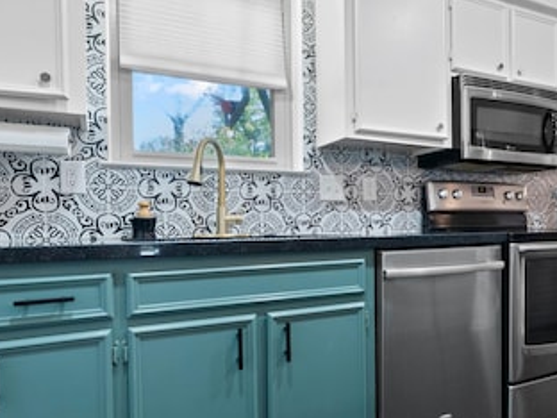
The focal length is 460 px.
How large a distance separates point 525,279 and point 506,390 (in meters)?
0.52

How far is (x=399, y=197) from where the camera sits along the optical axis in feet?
8.21

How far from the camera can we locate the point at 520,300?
195cm

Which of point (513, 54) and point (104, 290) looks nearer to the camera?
point (104, 290)

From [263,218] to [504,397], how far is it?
1.41 m

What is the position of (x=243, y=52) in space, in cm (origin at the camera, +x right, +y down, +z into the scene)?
(-14, -75, 238)

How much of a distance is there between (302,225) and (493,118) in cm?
117

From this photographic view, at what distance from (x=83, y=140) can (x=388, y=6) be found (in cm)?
148

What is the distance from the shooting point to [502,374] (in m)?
1.95

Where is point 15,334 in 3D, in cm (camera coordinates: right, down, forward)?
(-68, 34, 136)

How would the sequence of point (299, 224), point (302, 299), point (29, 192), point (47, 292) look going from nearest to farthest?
1. point (47, 292)
2. point (302, 299)
3. point (29, 192)
4. point (299, 224)

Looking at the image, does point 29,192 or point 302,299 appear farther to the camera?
point 29,192

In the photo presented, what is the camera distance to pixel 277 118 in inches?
95.5

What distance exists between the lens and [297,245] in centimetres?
161

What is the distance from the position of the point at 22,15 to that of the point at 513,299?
7.09ft

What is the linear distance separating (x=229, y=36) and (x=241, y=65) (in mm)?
142

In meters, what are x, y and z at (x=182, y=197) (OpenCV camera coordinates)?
(-0.39, -0.04, 2.15)

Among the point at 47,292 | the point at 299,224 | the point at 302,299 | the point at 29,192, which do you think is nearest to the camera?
the point at 47,292

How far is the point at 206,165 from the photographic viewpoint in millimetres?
2233

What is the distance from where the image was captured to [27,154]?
6.47 feet

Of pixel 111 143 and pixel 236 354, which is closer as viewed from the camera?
pixel 236 354

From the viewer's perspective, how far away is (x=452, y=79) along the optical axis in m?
2.32

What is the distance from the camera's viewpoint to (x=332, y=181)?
238 cm
